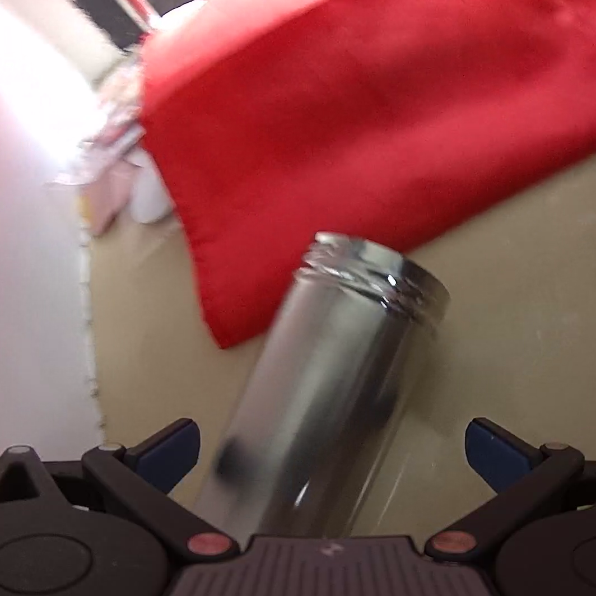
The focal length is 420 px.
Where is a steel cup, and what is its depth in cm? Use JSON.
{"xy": [330, 382], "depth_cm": 13.6}
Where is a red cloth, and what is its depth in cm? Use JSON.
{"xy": [392, 85], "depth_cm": 22.0}
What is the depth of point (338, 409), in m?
0.14
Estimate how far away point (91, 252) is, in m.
0.30
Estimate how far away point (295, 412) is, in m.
0.14
